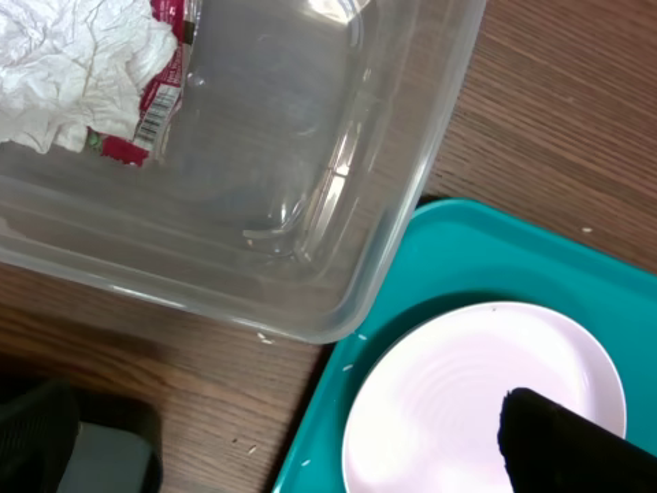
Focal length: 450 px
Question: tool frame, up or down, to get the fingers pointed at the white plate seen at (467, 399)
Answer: Down

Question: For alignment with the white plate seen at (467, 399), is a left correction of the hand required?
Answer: No

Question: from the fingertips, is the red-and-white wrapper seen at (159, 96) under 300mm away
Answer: Yes

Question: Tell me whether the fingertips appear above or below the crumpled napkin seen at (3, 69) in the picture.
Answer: Below

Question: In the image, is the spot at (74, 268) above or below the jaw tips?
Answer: Above

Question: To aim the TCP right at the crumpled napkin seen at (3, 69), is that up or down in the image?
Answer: up

